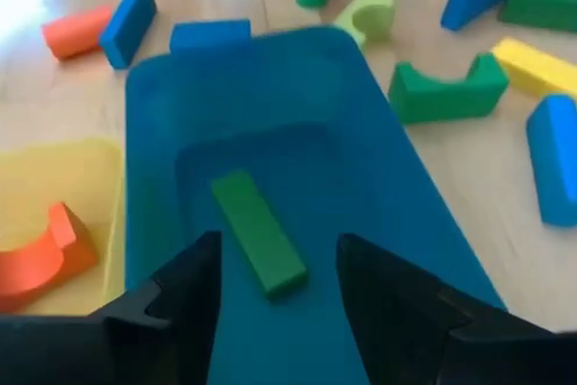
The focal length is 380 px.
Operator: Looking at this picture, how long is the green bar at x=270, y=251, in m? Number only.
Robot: 0.07
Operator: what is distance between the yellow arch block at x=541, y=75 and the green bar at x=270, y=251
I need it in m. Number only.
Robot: 0.21
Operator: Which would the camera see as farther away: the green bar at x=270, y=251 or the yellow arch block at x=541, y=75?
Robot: yellow arch block
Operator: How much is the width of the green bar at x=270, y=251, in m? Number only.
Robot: 0.02
